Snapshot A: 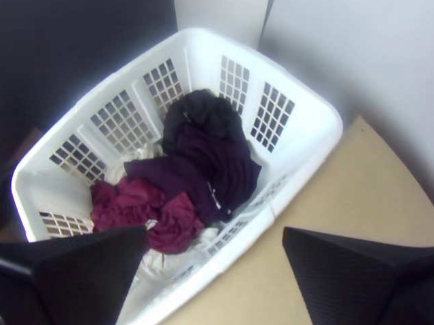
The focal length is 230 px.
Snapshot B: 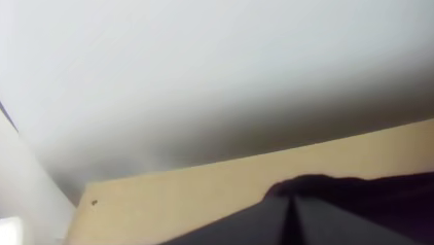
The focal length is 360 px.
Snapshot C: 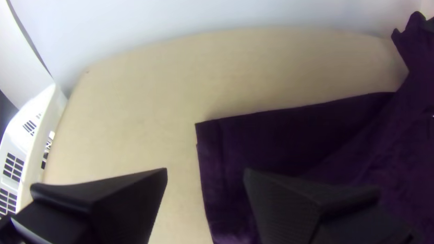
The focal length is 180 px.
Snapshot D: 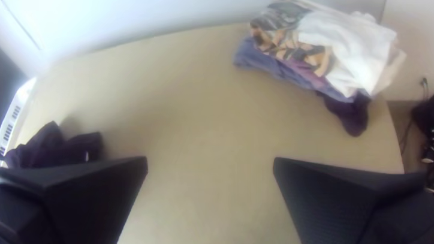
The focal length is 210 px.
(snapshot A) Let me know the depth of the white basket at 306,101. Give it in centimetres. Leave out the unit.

39.8

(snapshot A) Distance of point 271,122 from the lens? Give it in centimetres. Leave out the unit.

51.9

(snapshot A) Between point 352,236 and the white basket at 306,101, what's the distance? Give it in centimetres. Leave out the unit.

25.1

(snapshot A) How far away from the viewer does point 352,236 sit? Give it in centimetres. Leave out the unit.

32.3

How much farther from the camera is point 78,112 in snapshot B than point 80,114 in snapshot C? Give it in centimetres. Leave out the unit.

38.6

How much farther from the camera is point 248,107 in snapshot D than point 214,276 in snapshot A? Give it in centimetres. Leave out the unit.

9.0

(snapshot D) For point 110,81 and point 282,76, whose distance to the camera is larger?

point 110,81

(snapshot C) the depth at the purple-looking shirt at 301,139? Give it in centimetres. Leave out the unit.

16.9

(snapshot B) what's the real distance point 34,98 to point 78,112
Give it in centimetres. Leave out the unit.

10.6

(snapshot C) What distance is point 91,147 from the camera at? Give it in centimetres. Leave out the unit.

19.4

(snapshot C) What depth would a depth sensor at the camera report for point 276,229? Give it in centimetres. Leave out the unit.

6.4

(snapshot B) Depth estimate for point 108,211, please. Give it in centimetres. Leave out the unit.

31.5

